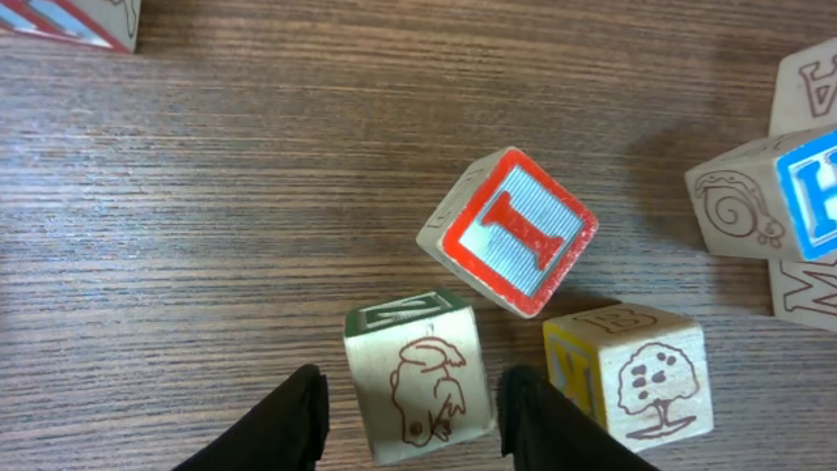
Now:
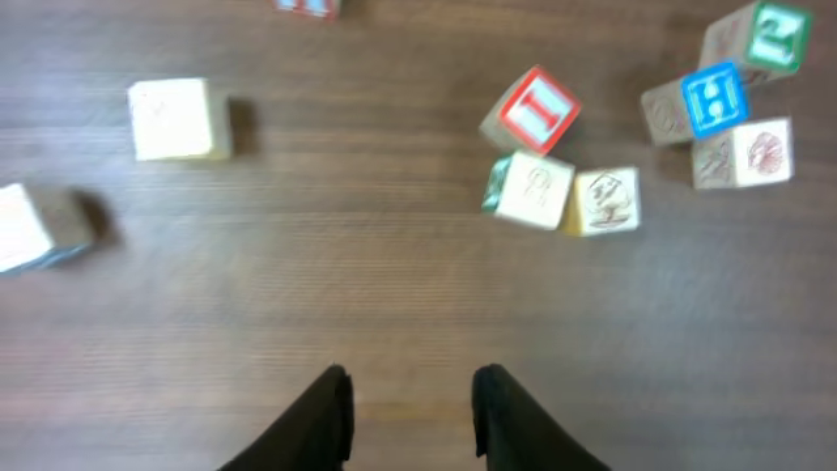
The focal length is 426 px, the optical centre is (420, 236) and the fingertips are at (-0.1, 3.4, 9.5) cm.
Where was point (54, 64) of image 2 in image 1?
out of view
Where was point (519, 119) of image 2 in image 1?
[484, 249]
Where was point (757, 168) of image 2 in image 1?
out of view
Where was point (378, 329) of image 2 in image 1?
out of view
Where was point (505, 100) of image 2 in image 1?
[455, 203]
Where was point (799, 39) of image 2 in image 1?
out of view
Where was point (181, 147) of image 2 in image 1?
out of view
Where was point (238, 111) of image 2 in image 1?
out of view
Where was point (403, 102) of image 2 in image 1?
[271, 199]
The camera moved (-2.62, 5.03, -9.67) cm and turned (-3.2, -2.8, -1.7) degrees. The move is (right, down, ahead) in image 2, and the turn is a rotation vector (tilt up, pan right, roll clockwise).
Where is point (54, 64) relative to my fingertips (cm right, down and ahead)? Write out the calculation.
Same point in image 1: out of view, so can't triangulate
Depth ~ 19.7 cm
Right of the camera ~ -17.2 cm
Down from the camera ~ -8.1 cm
From the fingertips = (right, down, depth) - fingertips = (-17.2, -8.1, 19.7) - (-0.1, 3.4, 9.5) = (-17.1, -11.5, 10.2) cm
Between the fingers? no
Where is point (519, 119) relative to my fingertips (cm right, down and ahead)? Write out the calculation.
Same point in image 1: (484, 249)
Lens distortion: small
With the camera's turn undone = (484, 249) rotated by (3.2, 2.8, 1.7) degrees = (505, 227)
Disparity in y = 227 - 119 = 108 px
Pixels from centre = 227 - 236 = -9 px
Depth = (focal length * move down - pixels from centre * move ahead) / disparity = (426 * 5.03 - (-9) * (-9.67)) / 108 = (2142.78 - 87.03) / 108 = 2055.75 / 108 = 19.0 cm
Right of the camera = (x - centre x) * depth / focal length = (519 - 420) * 19.0 / 426 = 4.4 cm
Down from the camera = (y - centre y) * depth / focal length = (119 - 236) * 19.0 / 426 = -5.2 cm
From the fingertips = (right, down, depth) - fingertips = (4.4, -5.2, 19.0) - (-0.1, 3.4, 9.5) = (4.5, -8.6, 9.5) cm
Between the fingers? no
